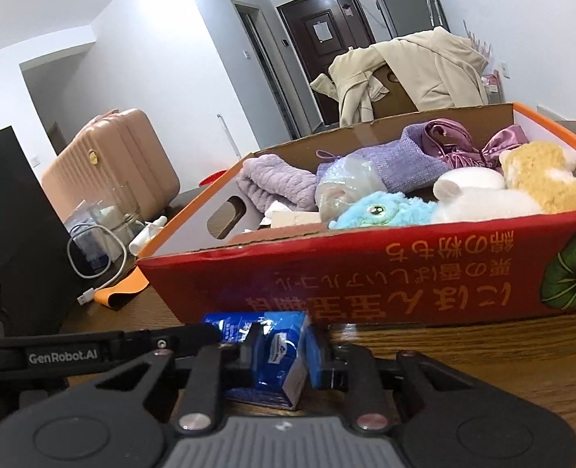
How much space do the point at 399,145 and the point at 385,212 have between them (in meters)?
0.102

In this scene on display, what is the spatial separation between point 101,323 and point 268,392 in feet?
0.901

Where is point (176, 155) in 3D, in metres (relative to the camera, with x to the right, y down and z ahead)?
(-1.188, -0.859, 3.005)

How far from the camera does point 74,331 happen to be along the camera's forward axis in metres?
0.307

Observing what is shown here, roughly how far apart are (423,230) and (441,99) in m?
0.886

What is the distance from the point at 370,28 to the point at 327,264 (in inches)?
181.88

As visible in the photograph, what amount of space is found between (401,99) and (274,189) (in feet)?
2.557

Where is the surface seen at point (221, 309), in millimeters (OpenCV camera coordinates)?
(-45, 51, 196)

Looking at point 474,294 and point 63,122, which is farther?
point 63,122

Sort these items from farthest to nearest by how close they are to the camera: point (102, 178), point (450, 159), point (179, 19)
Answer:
point (179, 19) → point (102, 178) → point (450, 159)

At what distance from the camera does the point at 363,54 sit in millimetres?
847

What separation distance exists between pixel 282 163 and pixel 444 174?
0.174m

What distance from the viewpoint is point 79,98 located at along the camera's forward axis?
285.2 centimetres

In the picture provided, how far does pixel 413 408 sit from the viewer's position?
0.201 feet

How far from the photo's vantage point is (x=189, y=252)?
7.14 inches

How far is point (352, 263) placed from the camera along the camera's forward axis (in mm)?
136

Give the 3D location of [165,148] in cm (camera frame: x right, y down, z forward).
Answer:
(-130.8, -94.3, 297.9)

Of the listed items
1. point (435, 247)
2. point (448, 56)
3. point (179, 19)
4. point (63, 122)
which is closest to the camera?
point (435, 247)

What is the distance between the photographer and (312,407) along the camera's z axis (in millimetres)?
130

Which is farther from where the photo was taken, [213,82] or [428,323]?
[213,82]

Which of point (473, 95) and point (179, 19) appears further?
point (179, 19)

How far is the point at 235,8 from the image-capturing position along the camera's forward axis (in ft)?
8.708

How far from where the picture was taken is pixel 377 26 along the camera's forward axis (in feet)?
11.190
